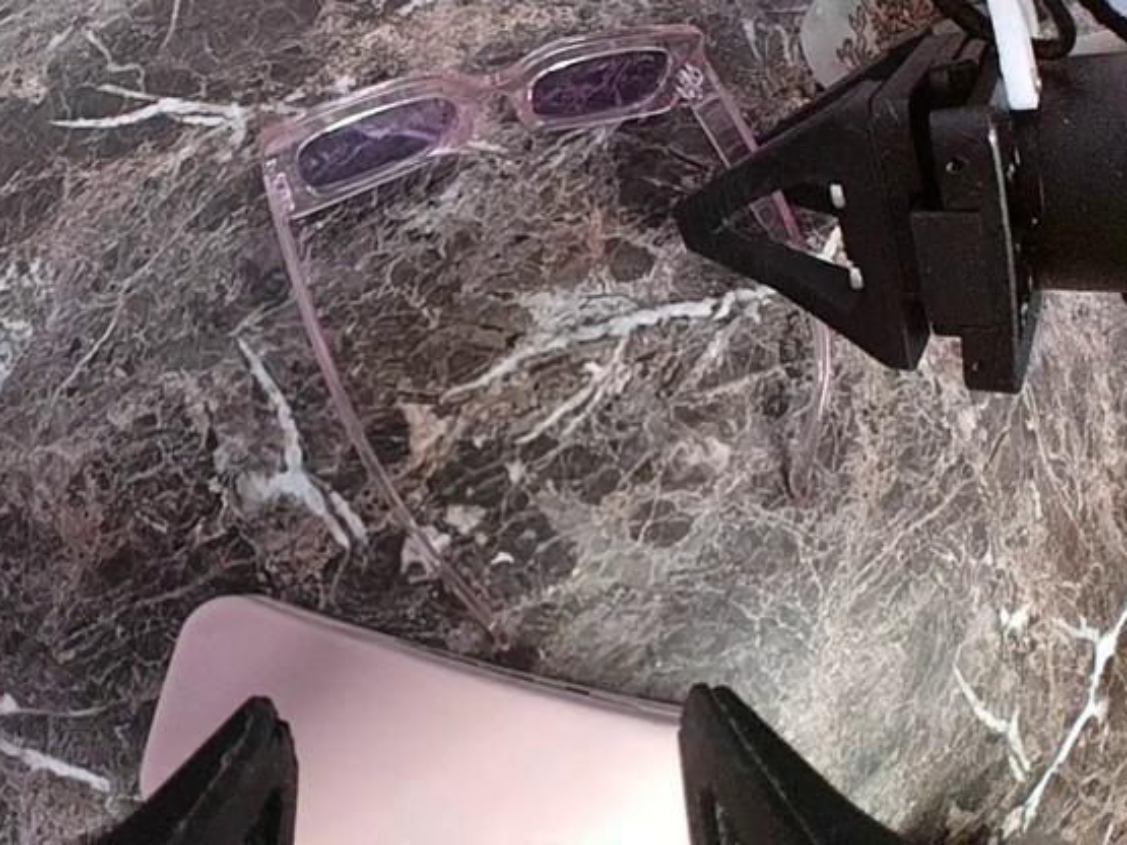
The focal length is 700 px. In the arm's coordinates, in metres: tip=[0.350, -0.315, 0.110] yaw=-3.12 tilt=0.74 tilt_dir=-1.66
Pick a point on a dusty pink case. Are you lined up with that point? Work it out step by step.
Dusty pink case: at (425, 748)
Spot straight below the gripper: (462, 673)
Gap right in the image ≈ -0.008 m
Gap up in the image ≈ -0.019 m
Image right, in the arm's axes = (cos(yaw), sin(yaw)) = (cos(-3.12), sin(-3.12)) = (-1.000, -0.022)
Image up, in the arm's axes = (-sin(yaw), cos(yaw)) = (0.022, -1.000)
Move = gap right · image right + gap up · image up = -0.008 · (-1.000, -0.022) + (-0.019) · (0.022, -1.000) = (0.008, 0.019) m
Goal = tip + move = (0.350, -0.315) + (0.008, 0.019) = (0.358, -0.296) m
Length of the move = √(0.008² + 0.019²) = 0.021 m
Lined up (within 0.02 m)? 0.021 ≥ 0.02, so no
